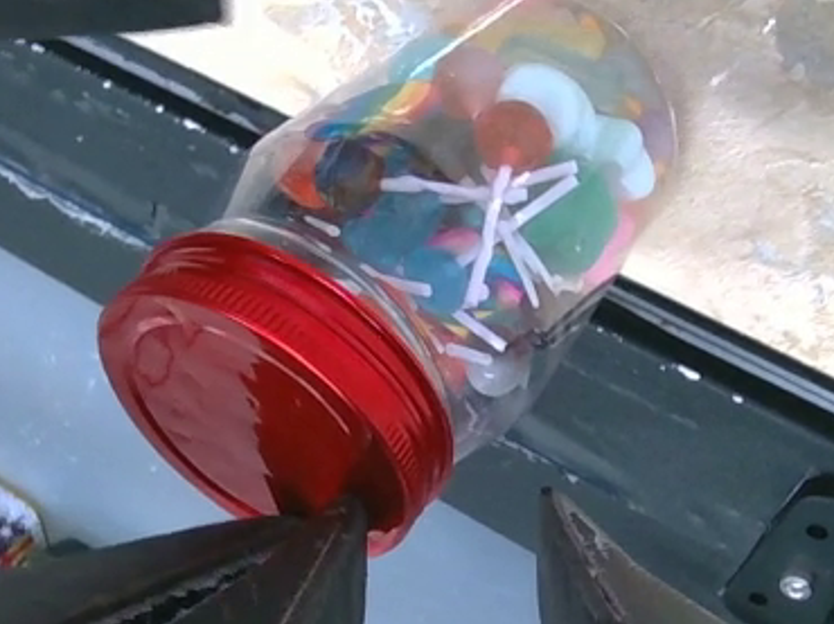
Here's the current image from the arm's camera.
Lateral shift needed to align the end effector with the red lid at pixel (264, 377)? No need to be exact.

Should be 3 cm left.

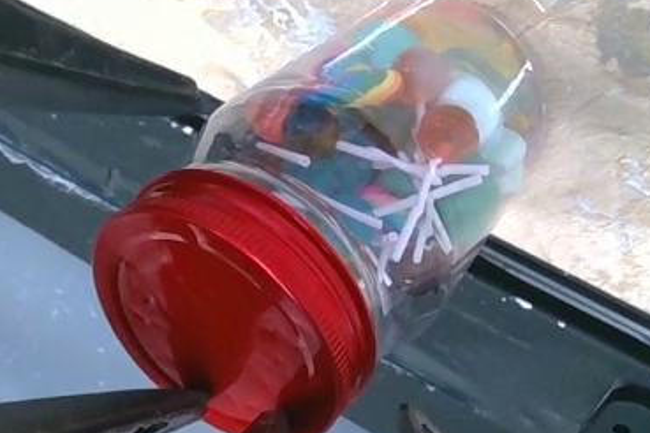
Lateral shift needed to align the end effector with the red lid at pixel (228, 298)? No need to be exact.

Should be 2 cm left.

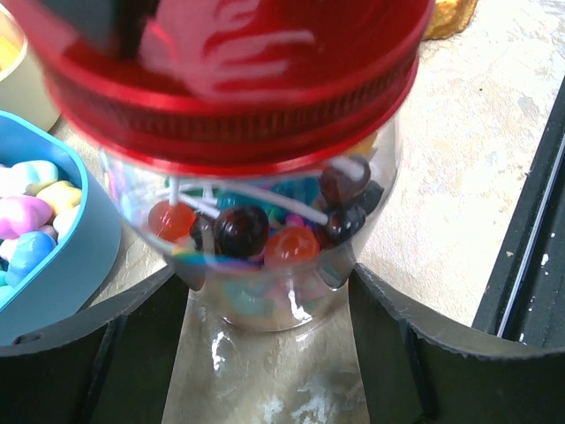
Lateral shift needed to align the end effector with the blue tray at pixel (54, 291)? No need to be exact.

Should be 8 cm left.

